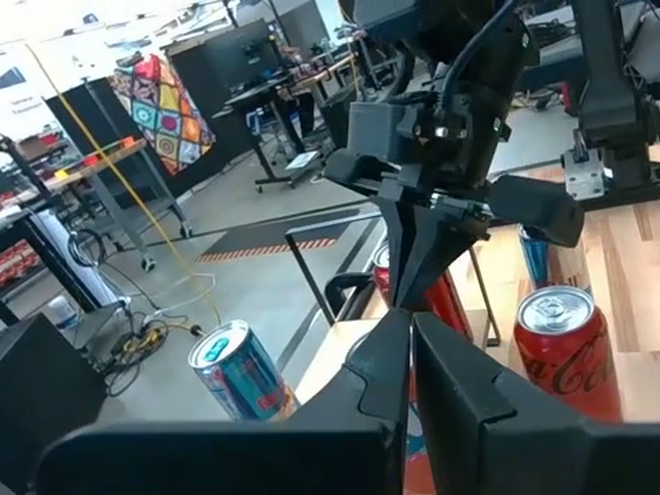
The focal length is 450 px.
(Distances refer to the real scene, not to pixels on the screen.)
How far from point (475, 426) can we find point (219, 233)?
415.9cm

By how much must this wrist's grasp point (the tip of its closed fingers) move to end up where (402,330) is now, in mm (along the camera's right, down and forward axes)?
(-5, -3, -18)

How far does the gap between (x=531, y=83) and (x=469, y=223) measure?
79.1cm

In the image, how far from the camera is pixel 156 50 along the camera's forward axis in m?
5.510

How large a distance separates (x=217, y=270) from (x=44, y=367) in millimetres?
1345

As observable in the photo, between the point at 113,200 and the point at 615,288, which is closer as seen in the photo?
the point at 615,288

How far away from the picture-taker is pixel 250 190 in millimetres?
4879

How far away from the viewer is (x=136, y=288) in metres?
3.592

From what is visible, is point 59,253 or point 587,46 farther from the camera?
point 59,253

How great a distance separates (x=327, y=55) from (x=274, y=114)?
1021mm

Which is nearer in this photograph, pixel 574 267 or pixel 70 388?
pixel 574 267

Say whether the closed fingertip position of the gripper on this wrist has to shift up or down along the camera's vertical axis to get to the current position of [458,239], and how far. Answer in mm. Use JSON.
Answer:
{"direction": "up", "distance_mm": 25}

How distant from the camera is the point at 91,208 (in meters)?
4.213

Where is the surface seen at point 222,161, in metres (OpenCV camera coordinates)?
(-1.400, -1.127, 6.002)

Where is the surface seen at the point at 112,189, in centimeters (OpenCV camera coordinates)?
(-200.0, -53.9, 429.4)

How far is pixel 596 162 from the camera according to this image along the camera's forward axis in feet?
2.159

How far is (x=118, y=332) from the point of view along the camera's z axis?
3.056 m

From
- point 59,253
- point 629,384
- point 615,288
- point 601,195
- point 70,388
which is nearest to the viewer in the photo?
point 629,384

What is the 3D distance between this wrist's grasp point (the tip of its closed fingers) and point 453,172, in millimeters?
185

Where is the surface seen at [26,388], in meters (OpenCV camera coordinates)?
(-1.312, 0.614, 2.038)

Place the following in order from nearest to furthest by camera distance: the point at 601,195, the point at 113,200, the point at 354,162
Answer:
the point at 354,162, the point at 601,195, the point at 113,200

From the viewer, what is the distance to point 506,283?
21.61 inches

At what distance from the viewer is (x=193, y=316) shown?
2869 mm

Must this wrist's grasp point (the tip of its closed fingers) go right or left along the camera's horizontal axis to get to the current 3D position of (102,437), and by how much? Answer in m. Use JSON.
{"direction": "left", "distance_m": 0.038}

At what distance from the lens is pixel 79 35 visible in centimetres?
515.0

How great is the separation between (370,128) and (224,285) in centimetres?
293.3

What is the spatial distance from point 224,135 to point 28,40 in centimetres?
216.3
